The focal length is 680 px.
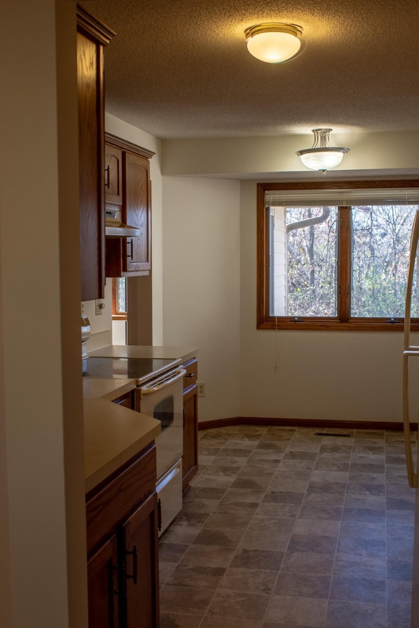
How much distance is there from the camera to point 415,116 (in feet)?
15.2

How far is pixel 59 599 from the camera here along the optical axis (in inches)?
57.6

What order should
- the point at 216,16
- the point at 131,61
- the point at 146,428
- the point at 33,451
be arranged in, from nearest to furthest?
the point at 33,451
the point at 146,428
the point at 216,16
the point at 131,61

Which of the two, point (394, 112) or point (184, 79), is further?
point (394, 112)

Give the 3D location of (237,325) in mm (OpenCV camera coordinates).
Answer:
(258, 104, 6141)

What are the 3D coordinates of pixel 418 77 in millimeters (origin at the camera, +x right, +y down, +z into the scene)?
(1118, -1265, 3615)

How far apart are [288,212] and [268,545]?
10.8ft

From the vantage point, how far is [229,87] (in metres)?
3.80

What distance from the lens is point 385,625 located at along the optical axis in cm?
273

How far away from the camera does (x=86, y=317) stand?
402cm

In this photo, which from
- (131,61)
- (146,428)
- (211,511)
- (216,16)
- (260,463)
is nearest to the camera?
(146,428)

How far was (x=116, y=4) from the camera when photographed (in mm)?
2576

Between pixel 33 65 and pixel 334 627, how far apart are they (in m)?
2.39

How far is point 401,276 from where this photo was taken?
5.93 metres

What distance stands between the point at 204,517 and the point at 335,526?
0.75m

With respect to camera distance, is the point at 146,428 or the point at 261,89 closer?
the point at 146,428

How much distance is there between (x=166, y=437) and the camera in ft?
12.1

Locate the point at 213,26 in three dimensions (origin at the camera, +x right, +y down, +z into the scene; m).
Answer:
(0.02, -1.20, 2.83)

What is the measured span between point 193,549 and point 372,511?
116 centimetres

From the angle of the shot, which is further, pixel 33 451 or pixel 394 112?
pixel 394 112

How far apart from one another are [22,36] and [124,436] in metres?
1.25

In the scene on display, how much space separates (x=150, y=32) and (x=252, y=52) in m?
0.44

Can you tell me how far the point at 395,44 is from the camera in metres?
3.07
